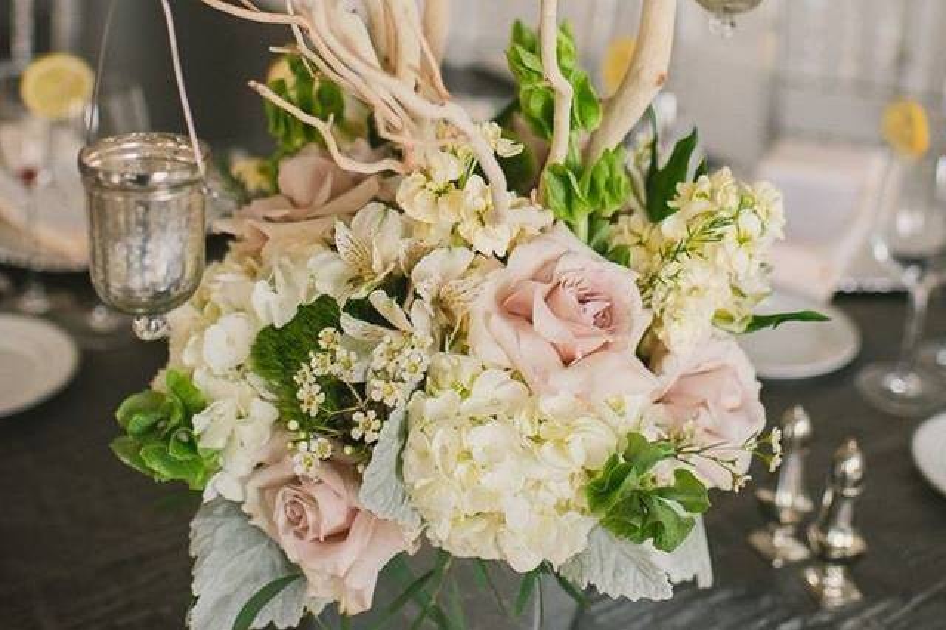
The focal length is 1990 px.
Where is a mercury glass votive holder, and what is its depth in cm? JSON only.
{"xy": [145, 224], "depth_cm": 119.0}
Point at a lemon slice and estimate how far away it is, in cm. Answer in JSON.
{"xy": [56, 86], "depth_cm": 168.4}
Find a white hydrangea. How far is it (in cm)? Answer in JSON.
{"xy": [506, 463], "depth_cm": 111.2}
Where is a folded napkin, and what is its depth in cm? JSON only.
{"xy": [824, 210], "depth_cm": 190.4}
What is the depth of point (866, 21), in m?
2.55
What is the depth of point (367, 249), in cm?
116.0
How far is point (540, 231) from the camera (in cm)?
116.4
